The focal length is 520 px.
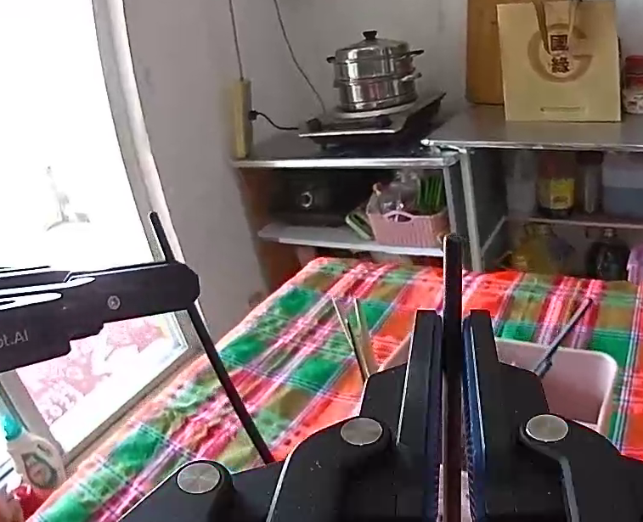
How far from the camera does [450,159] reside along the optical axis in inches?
47.92

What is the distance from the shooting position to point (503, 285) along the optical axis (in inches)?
25.03

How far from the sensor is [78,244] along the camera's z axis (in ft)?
10.733

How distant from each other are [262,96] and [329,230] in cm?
49.5

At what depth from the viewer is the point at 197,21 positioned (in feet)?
4.598

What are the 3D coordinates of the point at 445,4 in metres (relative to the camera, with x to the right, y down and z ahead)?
(0.370, -0.815, 1.489)

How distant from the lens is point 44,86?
87.41 inches

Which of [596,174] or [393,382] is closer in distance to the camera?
[393,382]

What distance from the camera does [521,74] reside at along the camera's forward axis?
1.205 meters

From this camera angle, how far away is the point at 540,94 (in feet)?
3.956

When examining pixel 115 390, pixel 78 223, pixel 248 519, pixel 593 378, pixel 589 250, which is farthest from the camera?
pixel 78 223

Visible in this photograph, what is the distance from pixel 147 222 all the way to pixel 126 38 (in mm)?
524

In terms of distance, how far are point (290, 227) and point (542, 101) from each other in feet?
2.859

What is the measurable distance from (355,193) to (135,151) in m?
0.677

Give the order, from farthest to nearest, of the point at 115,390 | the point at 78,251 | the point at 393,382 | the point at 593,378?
the point at 78,251 > the point at 115,390 > the point at 593,378 > the point at 393,382

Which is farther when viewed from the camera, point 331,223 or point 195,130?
point 331,223

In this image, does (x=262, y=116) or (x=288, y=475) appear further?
(x=262, y=116)

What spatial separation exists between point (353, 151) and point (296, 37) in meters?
0.641

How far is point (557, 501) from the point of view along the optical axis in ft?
0.211

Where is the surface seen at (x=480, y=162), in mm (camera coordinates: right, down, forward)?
(415, -258, 1313)

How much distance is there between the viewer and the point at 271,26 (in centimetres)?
161.5

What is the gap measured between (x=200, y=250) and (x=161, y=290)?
4.701 ft

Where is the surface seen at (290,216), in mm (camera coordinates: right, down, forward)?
(-105, -144, 1735)
